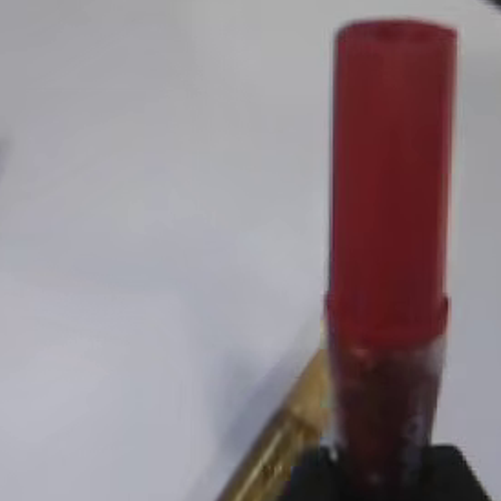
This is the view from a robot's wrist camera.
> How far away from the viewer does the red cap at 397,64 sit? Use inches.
Around 3.3 inches
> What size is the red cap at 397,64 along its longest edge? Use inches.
Around 1.3 inches
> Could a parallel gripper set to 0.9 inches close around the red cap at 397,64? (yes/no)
Yes
